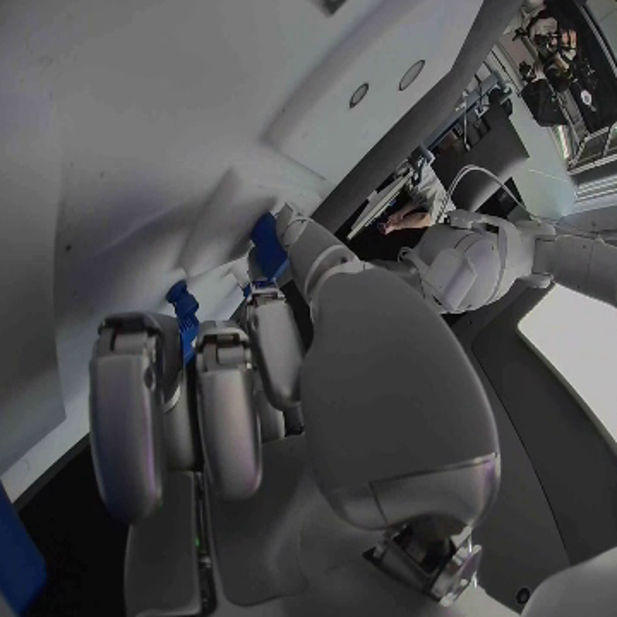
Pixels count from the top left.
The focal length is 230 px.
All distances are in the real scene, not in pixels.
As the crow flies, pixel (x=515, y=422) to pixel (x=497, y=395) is 11.9 inches.
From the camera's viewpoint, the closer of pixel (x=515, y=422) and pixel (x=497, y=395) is pixel (x=515, y=422).
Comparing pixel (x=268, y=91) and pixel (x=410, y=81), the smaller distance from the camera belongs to pixel (x=268, y=91).
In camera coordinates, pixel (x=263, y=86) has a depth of 2.3 inches.
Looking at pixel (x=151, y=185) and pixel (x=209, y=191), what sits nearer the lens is pixel (x=151, y=185).
